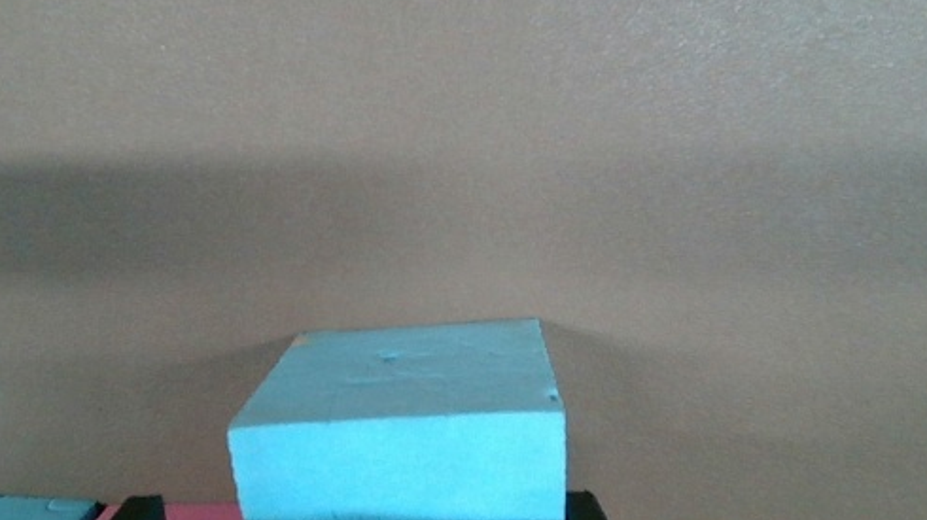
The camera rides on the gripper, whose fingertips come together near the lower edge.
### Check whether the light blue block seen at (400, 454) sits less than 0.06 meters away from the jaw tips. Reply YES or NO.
YES

